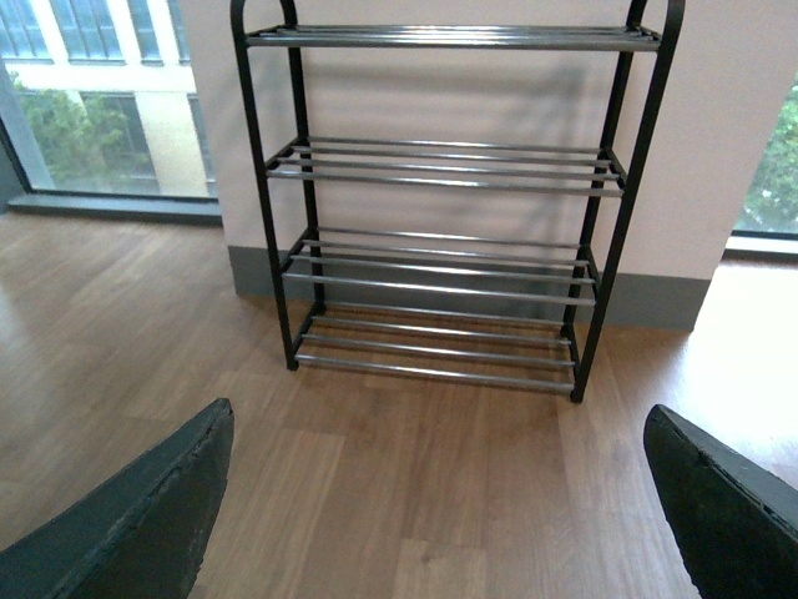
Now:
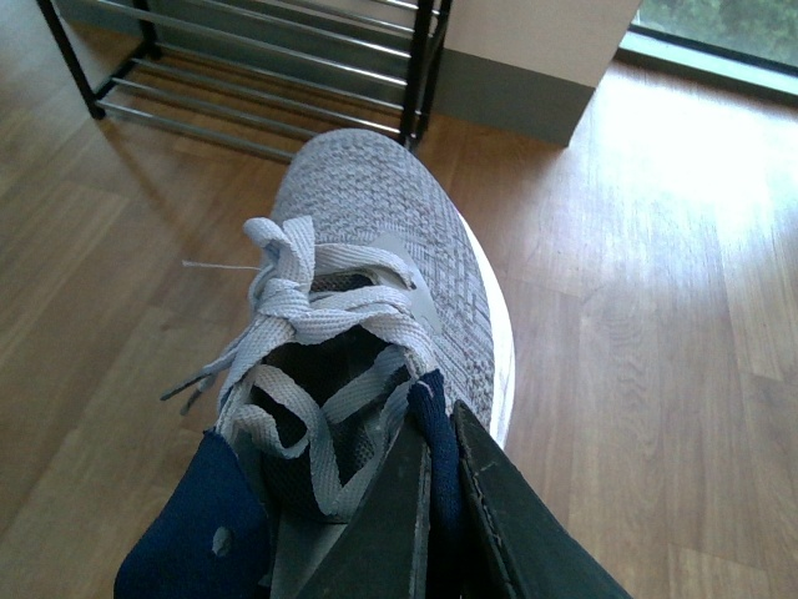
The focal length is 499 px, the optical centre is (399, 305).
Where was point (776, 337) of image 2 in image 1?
out of view
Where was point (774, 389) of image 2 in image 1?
out of view
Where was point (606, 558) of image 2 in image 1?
out of view
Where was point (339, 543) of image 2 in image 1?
on the gripper
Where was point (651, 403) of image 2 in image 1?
hidden
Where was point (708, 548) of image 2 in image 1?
out of view
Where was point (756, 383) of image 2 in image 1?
out of view
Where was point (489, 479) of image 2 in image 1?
on the gripper
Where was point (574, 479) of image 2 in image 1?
out of view
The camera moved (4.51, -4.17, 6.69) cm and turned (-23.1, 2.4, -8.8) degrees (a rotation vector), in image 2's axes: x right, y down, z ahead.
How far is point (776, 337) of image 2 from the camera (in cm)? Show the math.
In image 1: out of view, so can't triangulate
Depth ≈ 75.6 cm
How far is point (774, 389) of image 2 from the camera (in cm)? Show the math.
In image 1: out of view, so can't triangulate
Depth ≈ 70.4 cm
